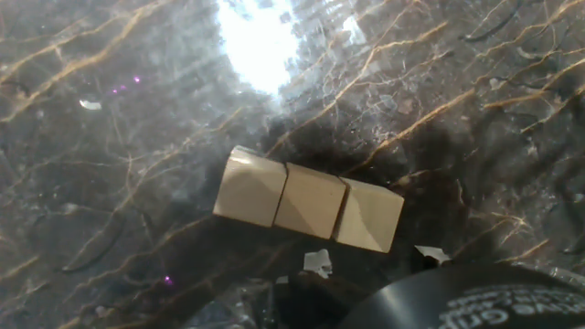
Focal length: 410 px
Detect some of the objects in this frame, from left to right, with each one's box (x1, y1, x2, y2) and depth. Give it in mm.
1. wooden block: [213, 147, 287, 227]; 202 mm
2. wooden block: [274, 164, 346, 239]; 207 mm
3. wooden block: [334, 178, 404, 252]; 211 mm

